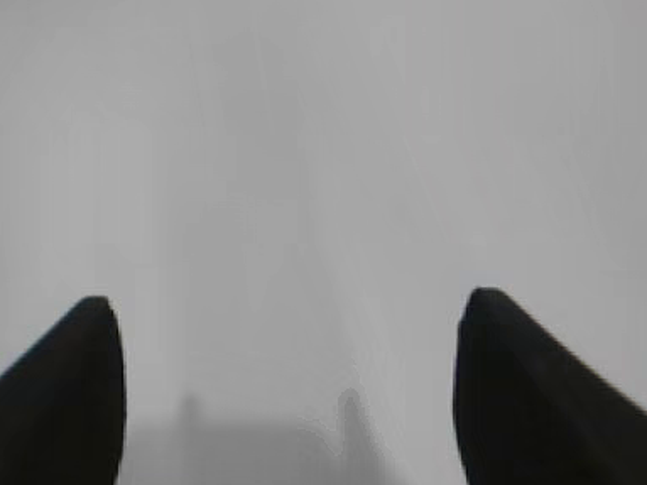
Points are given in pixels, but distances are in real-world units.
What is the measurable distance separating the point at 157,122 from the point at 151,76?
28mm

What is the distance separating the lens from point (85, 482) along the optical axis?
4.02 inches

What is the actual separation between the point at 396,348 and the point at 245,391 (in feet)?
0.182

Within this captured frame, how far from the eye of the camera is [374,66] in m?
0.372

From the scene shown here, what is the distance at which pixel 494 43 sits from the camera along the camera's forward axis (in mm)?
377

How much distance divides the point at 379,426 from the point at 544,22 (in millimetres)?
208

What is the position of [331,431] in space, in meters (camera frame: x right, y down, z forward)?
(0.003, 0.064, 0.286)

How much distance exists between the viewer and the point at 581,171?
0.338 metres

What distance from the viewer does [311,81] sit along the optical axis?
0.368 metres

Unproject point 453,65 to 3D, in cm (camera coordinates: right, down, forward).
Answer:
(5.9, -8.0, 37.1)

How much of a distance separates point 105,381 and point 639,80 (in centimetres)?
31.6

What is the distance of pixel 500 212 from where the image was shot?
32.9 centimetres

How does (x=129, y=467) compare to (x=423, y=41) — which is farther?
(x=423, y=41)

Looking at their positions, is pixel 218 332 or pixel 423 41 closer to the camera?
pixel 218 332

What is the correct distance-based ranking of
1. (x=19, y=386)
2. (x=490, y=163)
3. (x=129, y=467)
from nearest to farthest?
(x=19, y=386) → (x=129, y=467) → (x=490, y=163)

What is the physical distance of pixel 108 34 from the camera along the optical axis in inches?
15.31

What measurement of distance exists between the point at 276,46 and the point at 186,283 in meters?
0.128

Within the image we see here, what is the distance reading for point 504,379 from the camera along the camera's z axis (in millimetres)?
100

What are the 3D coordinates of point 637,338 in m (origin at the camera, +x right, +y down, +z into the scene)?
(0.111, 0.034, 0.300)

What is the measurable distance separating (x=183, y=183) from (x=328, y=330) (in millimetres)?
90

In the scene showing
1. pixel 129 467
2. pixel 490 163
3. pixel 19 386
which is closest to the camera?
pixel 19 386

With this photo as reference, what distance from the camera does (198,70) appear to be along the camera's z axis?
0.375 meters

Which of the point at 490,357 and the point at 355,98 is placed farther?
the point at 355,98
